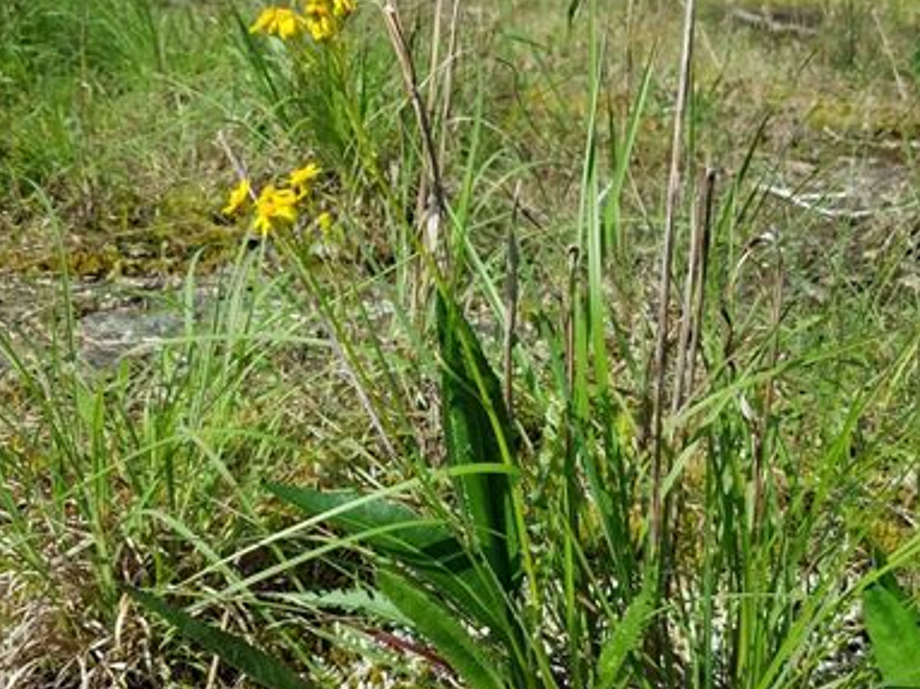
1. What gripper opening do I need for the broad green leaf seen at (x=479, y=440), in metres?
0.021
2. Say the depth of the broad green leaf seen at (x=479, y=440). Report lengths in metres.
0.557
